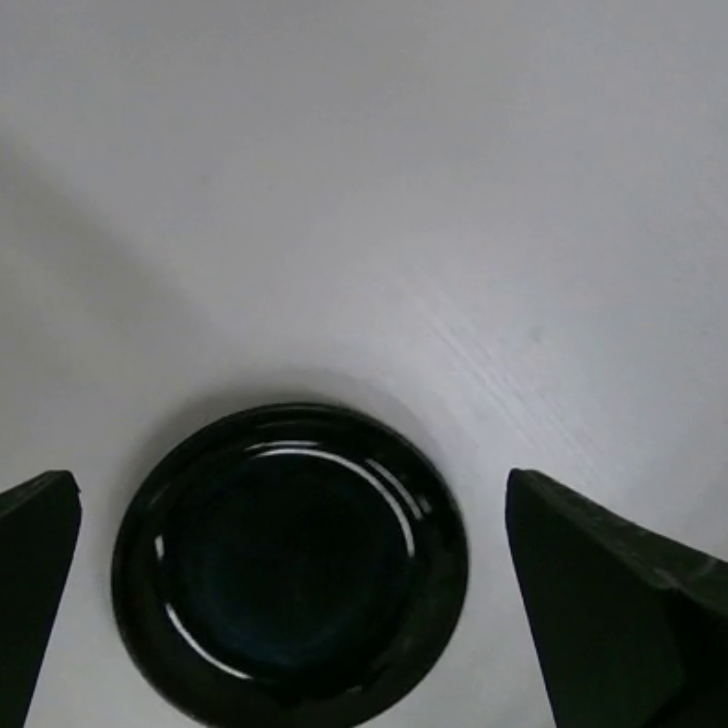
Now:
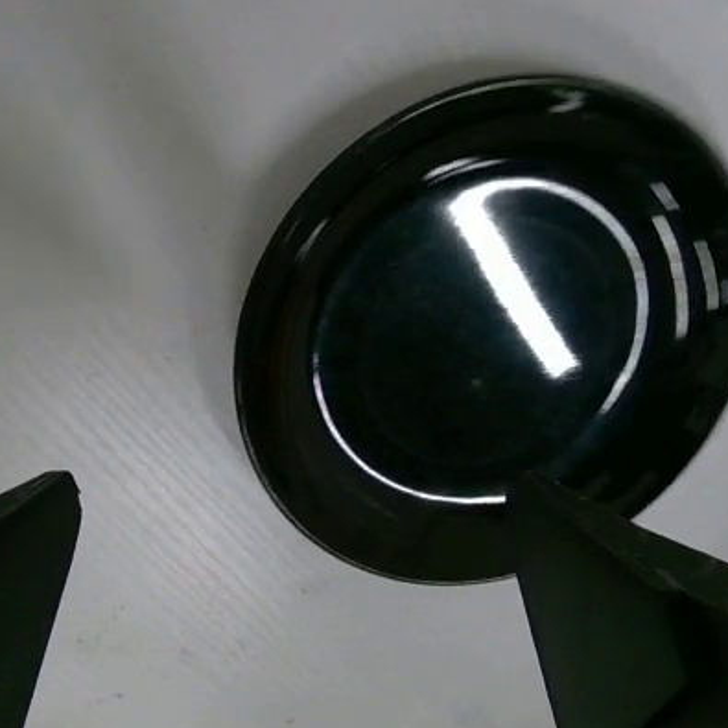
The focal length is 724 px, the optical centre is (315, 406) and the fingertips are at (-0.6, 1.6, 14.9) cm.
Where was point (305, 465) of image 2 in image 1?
[175, 667]
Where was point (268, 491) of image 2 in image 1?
[154, 687]
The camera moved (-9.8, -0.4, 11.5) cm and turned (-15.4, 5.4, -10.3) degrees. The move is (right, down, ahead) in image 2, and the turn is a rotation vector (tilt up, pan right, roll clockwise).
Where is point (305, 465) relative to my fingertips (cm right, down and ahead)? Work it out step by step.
Same point in image 1: (175, 667)
Lens distortion: small
With the camera's turn undone = (175, 667) rotated by (15.4, -5.4, 10.3) degrees = (86, 433)
Shift in x = 86 − 305 = -219 px
Pixels from centre = 86 − 315 = -229 px
Depth = (focal length × move right − pixels from centre × move ahead) / shift = (724 × (-9.8) − (-229) × 11.5) / (-219) = (-7095.2 − (-2633.5)) / (-219) = -4461.7 / (-219) = 20.4 cm
Right of the camera = (x − centre x) × depth / focal length = (305 − 315) × 20.4 / 724 = -0.3 cm
Down from the camera = (y − centre y) × depth / focal length = (465 − 406) × 20.4 / 724 = 1.7 cm
From the fingertips = (right, down, depth) − fingertips = (-0.3, 1.7, 20.4) − (-0.6, 1.6, 14.9) = (0.3, 0.1, 5.5) cm
Between the fingers? no
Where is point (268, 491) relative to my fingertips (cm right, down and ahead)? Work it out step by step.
Same point in image 1: (154, 687)
Lens distortion: small
With the camera's turn undone = (154, 687) rotated by (15.4, -5.4, 10.3) degrees = (63, 448)
Shift in x = 63 − 268 = -205 px
Pixels from centre = 63 − 315 = -252 px
Depth = (focal length × move right − pixels from centre × move ahead) / shift = (724 × (-9.8) − (-252) × 11.5) / (-205) = (-7095.2 − (-2898)) / (-205) = -4197.2 / (-205) = 20.5 cm
Right of the camera = (x − centre x) × depth / focal length = (268 − 315) × 20.5 / 724 = -1.3 cm
Down from the camera = (y − centre y) × depth / focal length = (491 − 406) × 20.5 / 724 = 2.4 cm
From the fingertips = (right, down, depth) − fingertips = (-1.3, 2.4, 20.5) − (-0.6, 1.6, 14.9) = (-0.7, 0.8, 5.6) cm
Between the fingers? no
